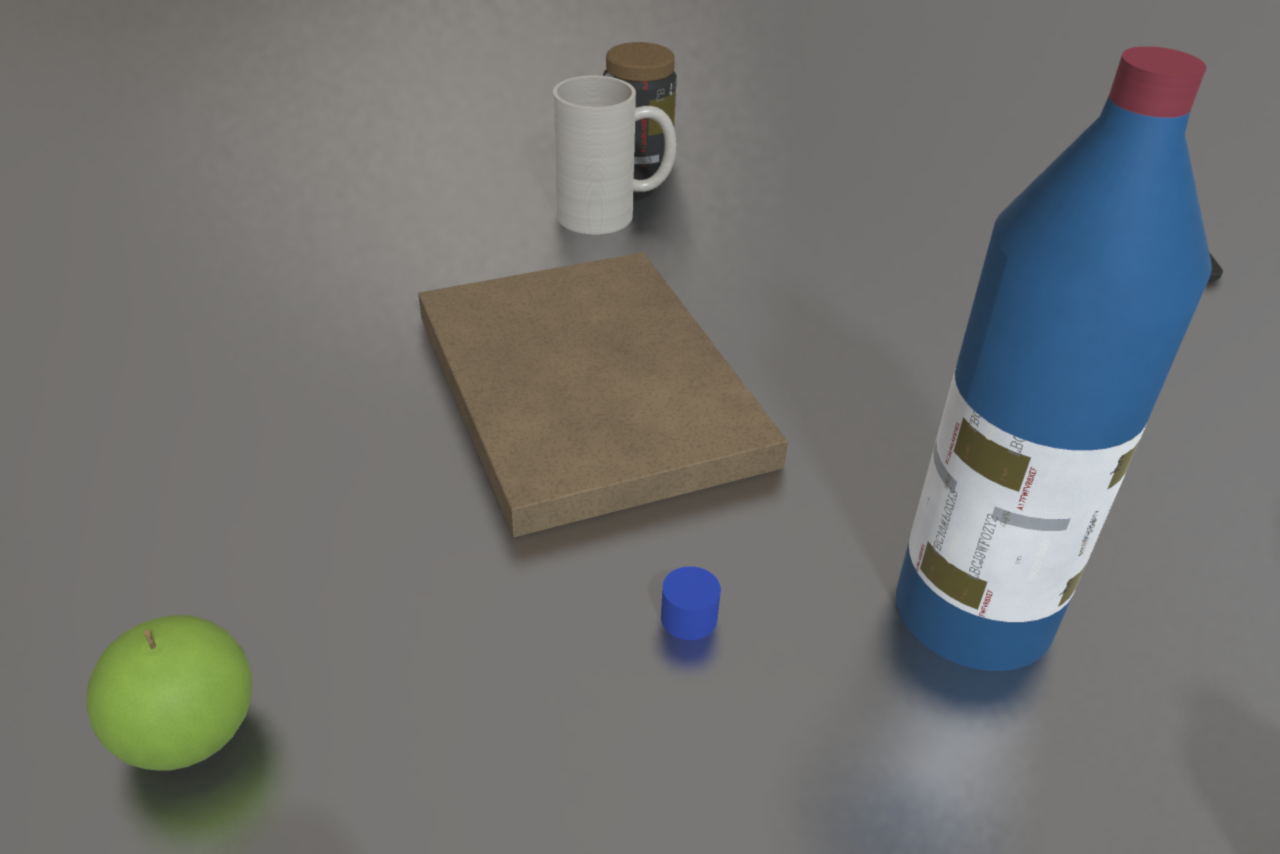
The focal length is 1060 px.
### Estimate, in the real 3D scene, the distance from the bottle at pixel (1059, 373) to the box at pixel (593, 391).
33.0 centimeters.

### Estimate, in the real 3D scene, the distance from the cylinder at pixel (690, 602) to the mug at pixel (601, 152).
43.8 centimeters.

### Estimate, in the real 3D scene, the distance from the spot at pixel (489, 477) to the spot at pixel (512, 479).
3.5 centimeters.

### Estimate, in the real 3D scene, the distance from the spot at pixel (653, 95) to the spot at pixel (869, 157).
22.9 centimeters.

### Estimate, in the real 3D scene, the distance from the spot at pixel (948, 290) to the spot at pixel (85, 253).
69.9 centimeters.

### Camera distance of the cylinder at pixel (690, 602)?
56.3 centimeters.

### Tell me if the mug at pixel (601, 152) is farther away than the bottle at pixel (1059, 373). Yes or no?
Yes.

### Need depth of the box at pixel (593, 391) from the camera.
70.2 centimeters.

